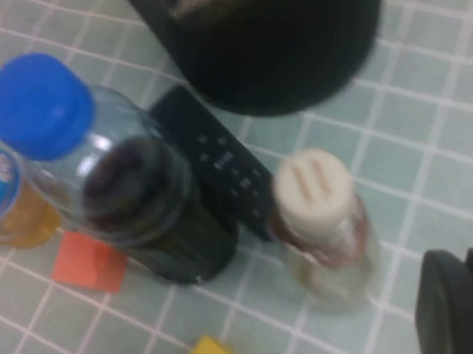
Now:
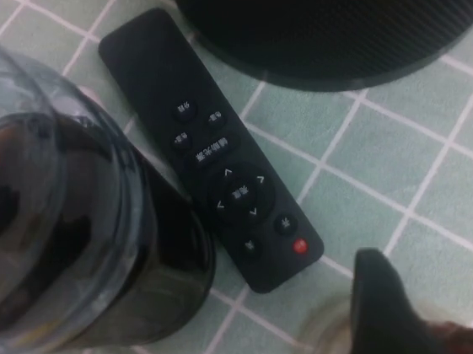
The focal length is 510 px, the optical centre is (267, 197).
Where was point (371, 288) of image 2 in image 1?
on the gripper
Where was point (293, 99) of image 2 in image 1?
[269, 123]
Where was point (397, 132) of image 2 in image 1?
[337, 130]
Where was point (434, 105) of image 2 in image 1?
[357, 109]
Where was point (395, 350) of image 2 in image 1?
on the gripper
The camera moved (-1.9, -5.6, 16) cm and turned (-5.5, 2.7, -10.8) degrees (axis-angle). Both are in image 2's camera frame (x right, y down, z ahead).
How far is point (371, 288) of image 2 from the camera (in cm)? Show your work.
In image 1: it moves with the camera, so can't triangulate
Estimated depth ≈ 9.6 cm
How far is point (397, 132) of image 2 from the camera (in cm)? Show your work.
In image 1: (337, 130)
Lens distortion: small
Corrected for the turn = (337, 130) rotated by (5.5, -2.7, 10.8) degrees = (330, 93)
Shift in x = 330 − 397 = -67 px
Pixels from centre = 330 − 267 = 63 px
Depth = (focal length × move right − pixels from centre × move ahead) ÷ shift = (510 × (-1.9) − 63 × 16) ÷ (-67) = (-969 − 1008) ÷ (-67) = -1977 ÷ (-67) = 29.5 cm
